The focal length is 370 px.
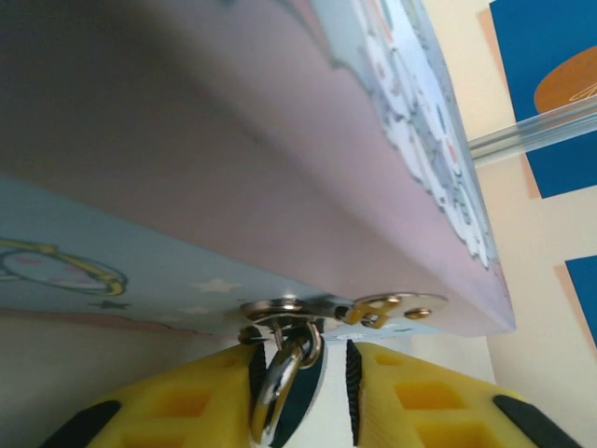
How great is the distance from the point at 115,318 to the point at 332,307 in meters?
0.048

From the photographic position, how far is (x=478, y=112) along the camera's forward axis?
2.040 ft

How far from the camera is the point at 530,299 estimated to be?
0.545 meters

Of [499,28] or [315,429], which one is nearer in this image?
[315,429]

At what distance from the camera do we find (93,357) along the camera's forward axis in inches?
3.11

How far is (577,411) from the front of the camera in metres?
0.465

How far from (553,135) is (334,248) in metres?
0.739

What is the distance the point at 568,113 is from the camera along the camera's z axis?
2.005 feet

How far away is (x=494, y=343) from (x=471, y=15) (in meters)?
0.462

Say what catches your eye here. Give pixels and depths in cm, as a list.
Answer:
- hasp (373, 309): 7.1 cm
- small dark bluish padlock (298, 400): 9.2 cm

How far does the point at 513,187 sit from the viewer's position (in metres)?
0.634

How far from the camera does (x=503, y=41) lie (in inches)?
20.05

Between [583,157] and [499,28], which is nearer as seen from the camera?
[499,28]

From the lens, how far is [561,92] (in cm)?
58.6

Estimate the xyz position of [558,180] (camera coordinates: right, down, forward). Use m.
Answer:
(0.427, -0.068, 0.599)

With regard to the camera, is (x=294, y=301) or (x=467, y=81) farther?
(x=467, y=81)

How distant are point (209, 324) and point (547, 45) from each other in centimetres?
62.7

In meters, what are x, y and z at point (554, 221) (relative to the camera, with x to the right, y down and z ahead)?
(0.404, 0.000, 0.576)
